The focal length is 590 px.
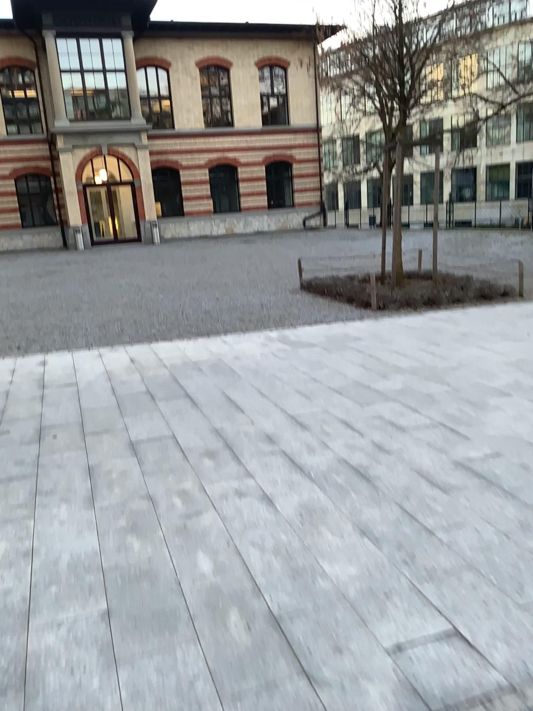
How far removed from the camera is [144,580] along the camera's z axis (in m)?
2.51

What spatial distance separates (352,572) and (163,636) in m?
0.83

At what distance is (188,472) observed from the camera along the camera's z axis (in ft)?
11.7

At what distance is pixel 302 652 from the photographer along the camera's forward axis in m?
2.07

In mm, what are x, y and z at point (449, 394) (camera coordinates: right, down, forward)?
(1495, 379, 4770)

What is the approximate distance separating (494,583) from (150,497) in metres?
1.79

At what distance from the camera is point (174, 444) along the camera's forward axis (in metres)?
4.00

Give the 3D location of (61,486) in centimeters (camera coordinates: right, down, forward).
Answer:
(-120, 81, 345)

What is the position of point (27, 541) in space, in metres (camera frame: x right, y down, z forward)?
(-1.16, 0.94, 2.86)

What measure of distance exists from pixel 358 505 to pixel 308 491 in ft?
1.01

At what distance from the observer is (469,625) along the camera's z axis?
2.18 meters

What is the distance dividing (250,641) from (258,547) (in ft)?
2.00

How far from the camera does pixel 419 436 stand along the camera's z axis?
13.1 ft

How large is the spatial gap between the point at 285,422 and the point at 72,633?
2.37 metres

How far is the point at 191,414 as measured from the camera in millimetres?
4594

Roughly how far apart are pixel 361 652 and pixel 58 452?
257 cm

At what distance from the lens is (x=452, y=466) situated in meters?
3.51

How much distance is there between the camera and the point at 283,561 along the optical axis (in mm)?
2611
